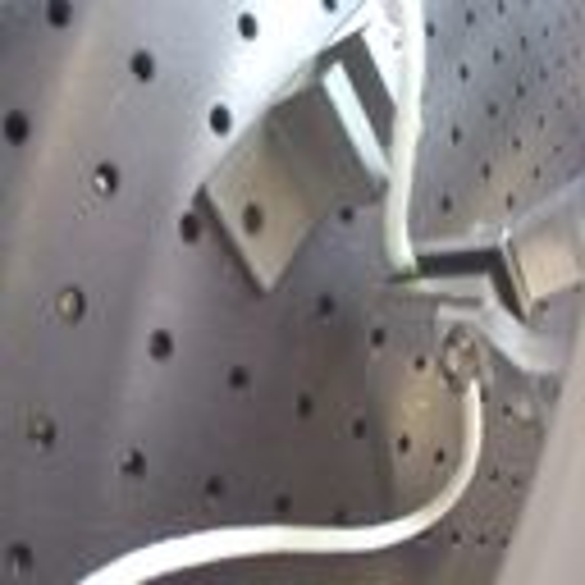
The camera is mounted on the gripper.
[request] Does the camera see point (454,303) from a shorter distance than point (285,203)? True or false?
[reply] true
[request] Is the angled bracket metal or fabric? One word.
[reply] Metal
[request] Compute the depth of the fixture seen at (294,166) in camera coordinates. Report lengths in centimetres. No need to be exact.
[reply] 14cm
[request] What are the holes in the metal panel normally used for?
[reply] Mounting parts with screws
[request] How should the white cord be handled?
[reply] Move it gently, without pulling hard or bending it sharply.
[request] Is point (322,486) at a shallower depth than point (102,335)? True or false?
[reply] false
